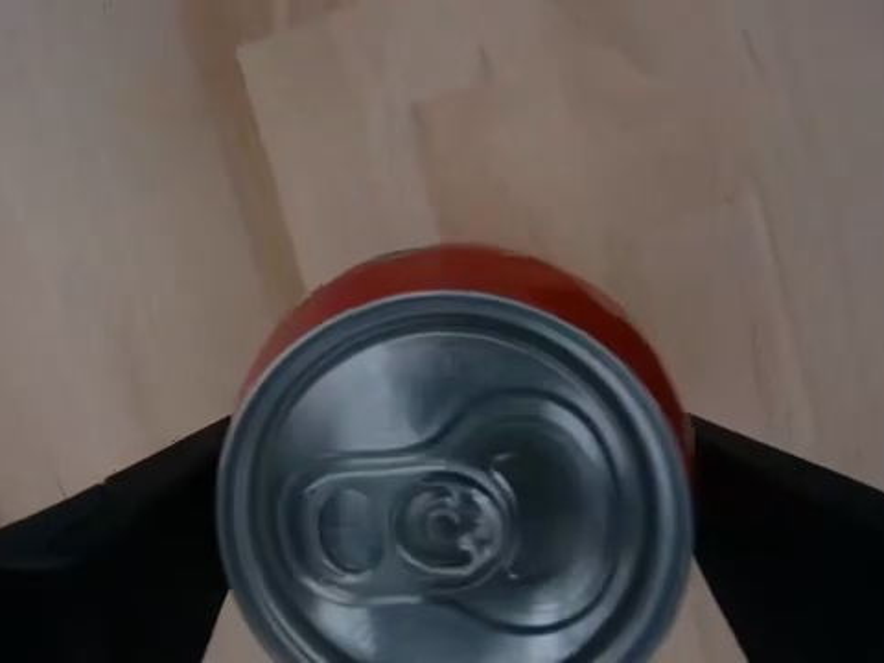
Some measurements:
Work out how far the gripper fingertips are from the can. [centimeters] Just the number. 4
